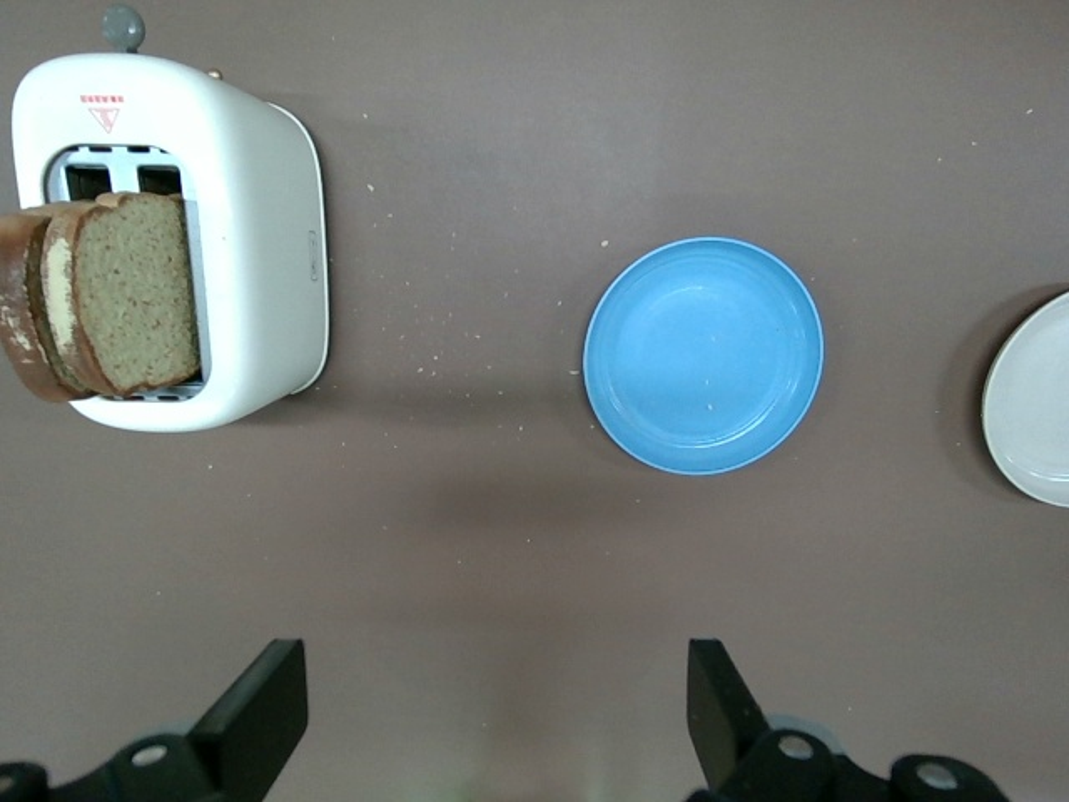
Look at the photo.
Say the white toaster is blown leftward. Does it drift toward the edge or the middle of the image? the edge
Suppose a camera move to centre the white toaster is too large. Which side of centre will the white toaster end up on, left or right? right
